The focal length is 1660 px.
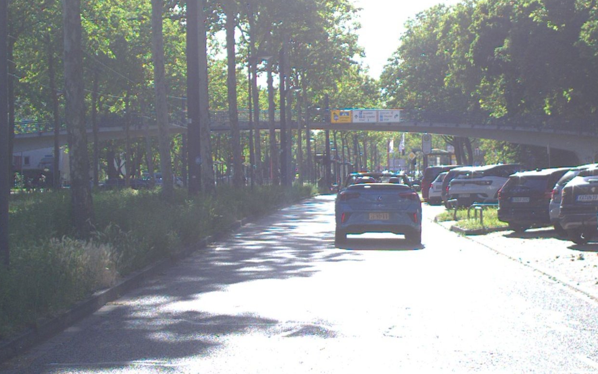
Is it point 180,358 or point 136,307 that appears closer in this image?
point 180,358

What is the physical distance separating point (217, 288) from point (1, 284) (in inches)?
290

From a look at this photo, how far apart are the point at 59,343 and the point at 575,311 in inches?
250

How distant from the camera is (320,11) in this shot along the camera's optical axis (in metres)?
71.7

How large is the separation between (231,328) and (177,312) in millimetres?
1827

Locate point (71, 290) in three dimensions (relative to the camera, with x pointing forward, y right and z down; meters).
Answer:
(16.44, -2.25, 1.02)

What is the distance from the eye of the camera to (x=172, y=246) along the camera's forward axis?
80.1ft

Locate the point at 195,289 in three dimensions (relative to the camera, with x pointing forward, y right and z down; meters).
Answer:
(21.27, -1.33, 1.30)

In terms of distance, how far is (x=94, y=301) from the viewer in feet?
51.9

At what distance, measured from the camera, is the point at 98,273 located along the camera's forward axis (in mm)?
17705

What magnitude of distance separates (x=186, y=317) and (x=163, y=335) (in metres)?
1.78

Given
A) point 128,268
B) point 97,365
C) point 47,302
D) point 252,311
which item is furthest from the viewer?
point 128,268

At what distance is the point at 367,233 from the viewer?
3293 centimetres

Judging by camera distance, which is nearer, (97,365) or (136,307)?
(97,365)

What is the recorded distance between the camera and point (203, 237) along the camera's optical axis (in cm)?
2968

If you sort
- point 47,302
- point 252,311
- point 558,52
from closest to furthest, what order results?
1. point 47,302
2. point 252,311
3. point 558,52

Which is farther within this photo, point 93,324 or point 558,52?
point 558,52

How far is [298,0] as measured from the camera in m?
72.0

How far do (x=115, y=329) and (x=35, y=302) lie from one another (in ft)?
5.00

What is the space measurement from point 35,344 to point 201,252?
15.0 meters

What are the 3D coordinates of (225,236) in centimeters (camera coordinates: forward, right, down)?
(3462, -154, 103)

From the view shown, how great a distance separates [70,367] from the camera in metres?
13.0

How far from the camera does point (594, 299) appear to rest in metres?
19.8
